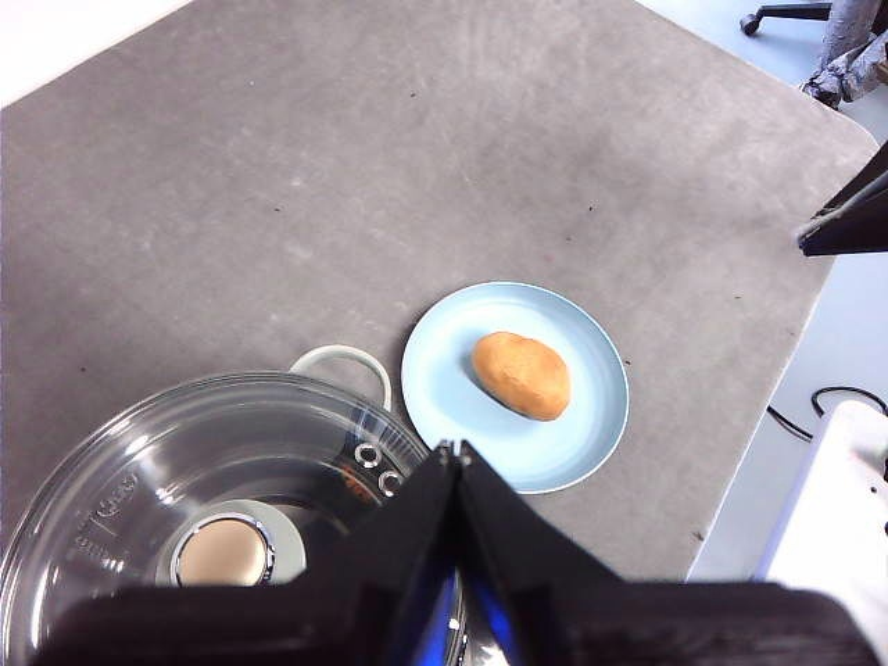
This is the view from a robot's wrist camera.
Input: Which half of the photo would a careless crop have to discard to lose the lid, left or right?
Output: Left.
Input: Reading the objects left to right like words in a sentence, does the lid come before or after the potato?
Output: Before.
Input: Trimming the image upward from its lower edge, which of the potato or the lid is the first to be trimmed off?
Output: The lid.
